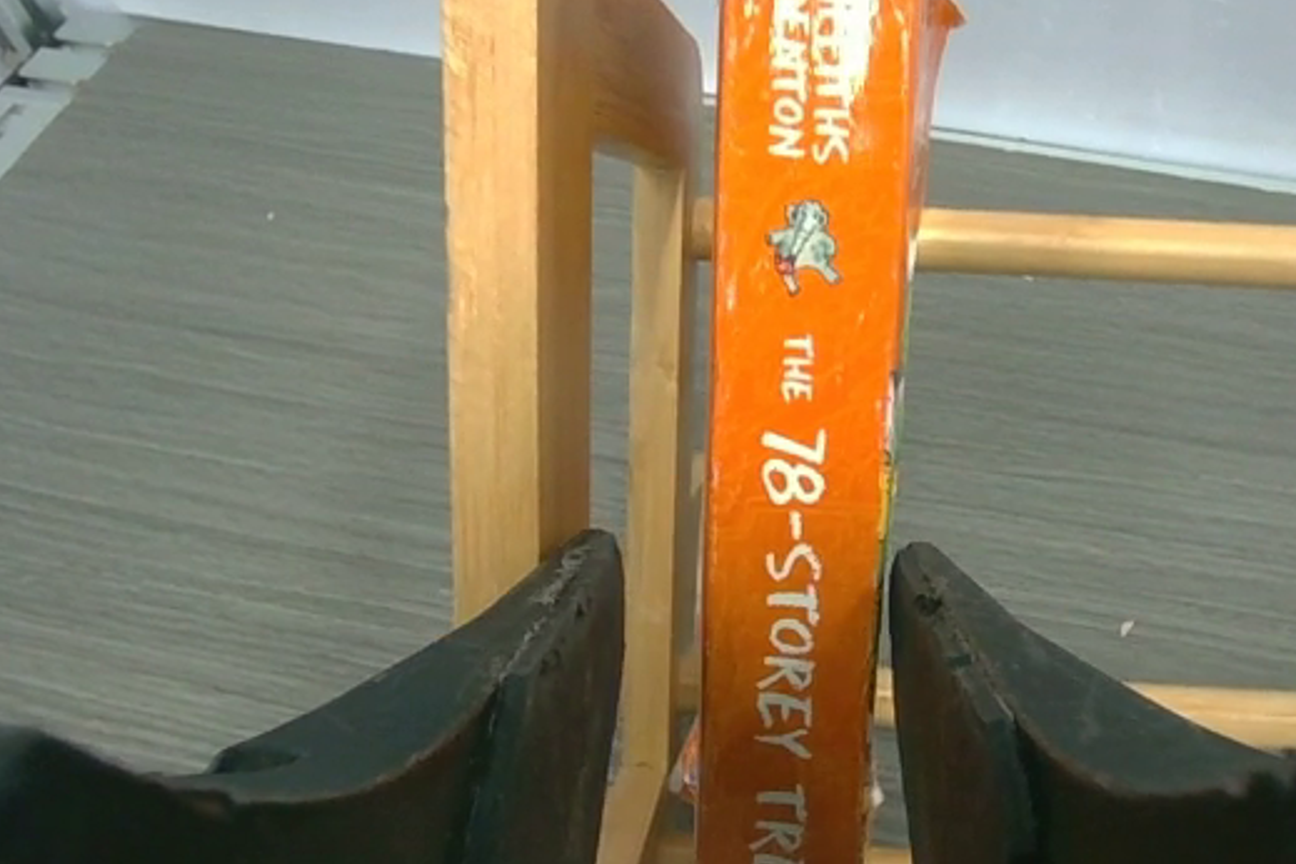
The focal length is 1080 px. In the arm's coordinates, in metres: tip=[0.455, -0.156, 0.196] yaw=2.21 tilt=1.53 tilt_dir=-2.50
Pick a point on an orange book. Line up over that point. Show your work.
Orange book: pixel (837, 11)
Going straight down, the gripper lands at: (750, 570)
Gap right in the picture ≈ 0.008 m
Gap up in the picture ≈ 0.035 m
Picture right, in the arm's axes = (cos(yaw), sin(yaw)) = (cos(2.21), sin(2.21)) = (-0.597, 0.803)
Picture up, in the arm's axes = (-sin(yaw), cos(yaw)) = (-0.803, -0.597)
Move = gap right · picture right + gap up · picture up = 0.008 · (-0.597, 0.803) + 0.035 · (-0.803, -0.597) = (-0.033, -0.014) m
Goal = tip + move = (0.455, -0.156) + (-0.033, -0.014) = (0.422, -0.170) m
Length of the move = √((-0.033)² + (-0.014)²) = 0.036 m
Lined up to begin with (within 0.02 m)? 0.036 ≥ 0.02, so no
